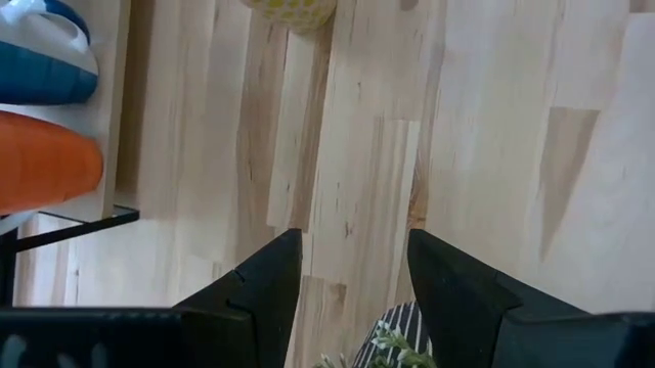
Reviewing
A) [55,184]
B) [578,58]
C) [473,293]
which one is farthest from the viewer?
[55,184]

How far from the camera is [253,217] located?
0.33 meters

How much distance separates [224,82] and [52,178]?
0.17 m

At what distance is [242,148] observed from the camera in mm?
330

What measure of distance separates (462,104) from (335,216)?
0.470 feet

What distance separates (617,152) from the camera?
0.24 meters

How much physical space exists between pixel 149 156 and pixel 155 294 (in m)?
0.15

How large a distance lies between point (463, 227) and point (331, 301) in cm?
13.4

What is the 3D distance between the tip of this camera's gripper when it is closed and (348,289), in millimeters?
205

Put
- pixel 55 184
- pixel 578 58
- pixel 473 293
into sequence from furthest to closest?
pixel 55 184 → pixel 578 58 → pixel 473 293

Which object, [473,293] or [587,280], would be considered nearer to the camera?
[473,293]

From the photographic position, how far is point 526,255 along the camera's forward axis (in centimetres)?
25.7

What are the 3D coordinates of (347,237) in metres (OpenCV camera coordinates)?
(0.016, 0.045, 0.300)

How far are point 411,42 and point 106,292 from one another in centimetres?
42.9

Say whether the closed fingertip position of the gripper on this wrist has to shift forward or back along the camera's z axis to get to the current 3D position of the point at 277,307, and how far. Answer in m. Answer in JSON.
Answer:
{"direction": "back", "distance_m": 0.036}

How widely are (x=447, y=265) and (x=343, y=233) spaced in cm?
22.3

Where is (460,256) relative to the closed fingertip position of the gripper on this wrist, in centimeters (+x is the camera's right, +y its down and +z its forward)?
(2.3, -0.2, -2.6)

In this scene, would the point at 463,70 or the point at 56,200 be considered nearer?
the point at 463,70

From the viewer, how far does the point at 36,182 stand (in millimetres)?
268

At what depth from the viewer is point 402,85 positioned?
28.3 cm

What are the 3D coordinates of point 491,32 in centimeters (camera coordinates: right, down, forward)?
(12.9, -12.4, 26.2)

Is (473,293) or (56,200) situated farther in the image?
(56,200)

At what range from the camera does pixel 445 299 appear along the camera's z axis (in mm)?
81

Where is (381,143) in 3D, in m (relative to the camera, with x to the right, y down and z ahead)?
(0.045, -0.038, 0.289)

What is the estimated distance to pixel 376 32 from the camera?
289 mm

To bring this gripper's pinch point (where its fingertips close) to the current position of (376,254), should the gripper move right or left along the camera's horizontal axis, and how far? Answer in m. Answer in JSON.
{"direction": "right", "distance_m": 0.031}

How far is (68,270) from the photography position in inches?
15.97
